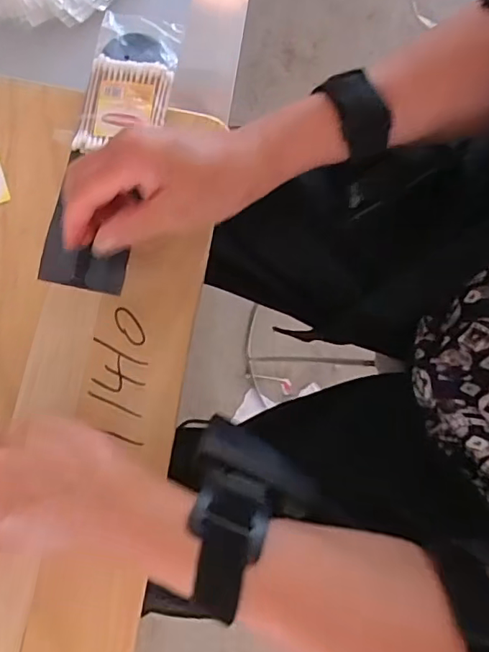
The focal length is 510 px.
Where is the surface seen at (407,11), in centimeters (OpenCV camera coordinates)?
(30.5, -63.0, 98.9)

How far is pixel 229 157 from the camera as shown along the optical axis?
0.912 ft

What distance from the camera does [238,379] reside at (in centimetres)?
88.9

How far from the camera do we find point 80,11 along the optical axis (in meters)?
0.37

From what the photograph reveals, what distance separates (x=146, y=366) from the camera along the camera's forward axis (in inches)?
13.59

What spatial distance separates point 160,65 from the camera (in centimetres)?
33.9

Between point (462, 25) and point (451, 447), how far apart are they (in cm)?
24.6

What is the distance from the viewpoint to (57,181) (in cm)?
33.6

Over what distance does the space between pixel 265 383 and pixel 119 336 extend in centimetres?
56.7

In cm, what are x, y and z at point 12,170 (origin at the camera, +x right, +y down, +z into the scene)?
(-17.0, -11.4, 32.8)

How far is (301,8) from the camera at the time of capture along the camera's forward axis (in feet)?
3.06

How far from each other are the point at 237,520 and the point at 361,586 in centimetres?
5.7

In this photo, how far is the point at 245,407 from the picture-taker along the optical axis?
859 mm

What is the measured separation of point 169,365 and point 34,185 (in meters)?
0.16

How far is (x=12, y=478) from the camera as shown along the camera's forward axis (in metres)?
0.26

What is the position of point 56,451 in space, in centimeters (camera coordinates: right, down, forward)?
(-10.3, 6.3, 27.0)

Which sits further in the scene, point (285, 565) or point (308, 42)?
point (308, 42)

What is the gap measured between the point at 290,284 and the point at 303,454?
123 mm

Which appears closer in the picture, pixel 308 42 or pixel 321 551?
pixel 321 551
